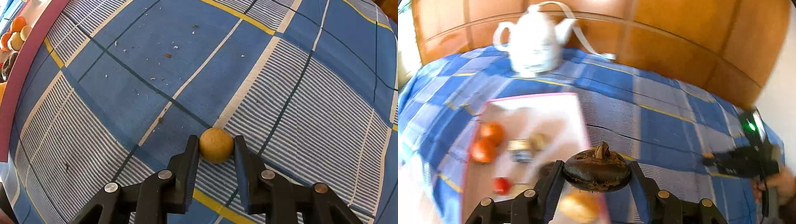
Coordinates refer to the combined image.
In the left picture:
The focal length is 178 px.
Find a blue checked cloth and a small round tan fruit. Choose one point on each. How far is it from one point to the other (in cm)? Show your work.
Blue checked cloth: pixel (161, 30), depth ~ 16.1 cm
Small round tan fruit: pixel (216, 145), depth ~ 10.9 cm
Offset across the image ~ 10.8 cm
Depth offset = 16.1 - 10.9 = 5.2 cm
Distance = sqrt(offset across the image**2 + depth offset**2) = sqrt(10.8**2 + 5.2**2) = 12.0 cm
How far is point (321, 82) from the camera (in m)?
0.143
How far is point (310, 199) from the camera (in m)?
0.063
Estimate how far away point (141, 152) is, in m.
0.119
